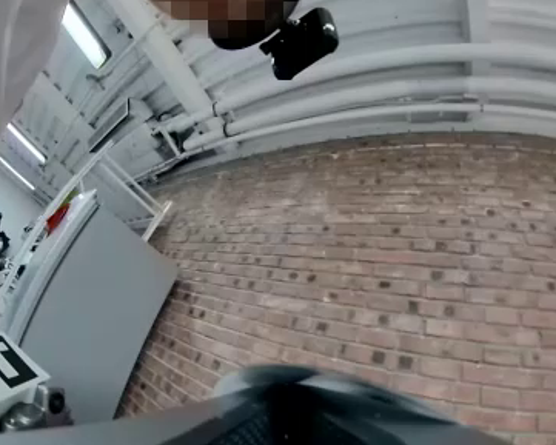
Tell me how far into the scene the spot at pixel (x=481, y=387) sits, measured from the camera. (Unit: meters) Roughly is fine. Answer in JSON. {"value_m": 0.39}
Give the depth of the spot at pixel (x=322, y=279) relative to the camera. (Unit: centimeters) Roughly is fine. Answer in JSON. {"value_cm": 83}
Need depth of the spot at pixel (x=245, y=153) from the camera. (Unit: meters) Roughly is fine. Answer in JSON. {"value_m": 1.90}
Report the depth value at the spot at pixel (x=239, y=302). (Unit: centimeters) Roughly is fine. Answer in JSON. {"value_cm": 92}
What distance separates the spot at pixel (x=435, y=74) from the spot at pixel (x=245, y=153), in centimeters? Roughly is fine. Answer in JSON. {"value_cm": 143}
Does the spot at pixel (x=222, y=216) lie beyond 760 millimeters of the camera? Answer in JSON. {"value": true}
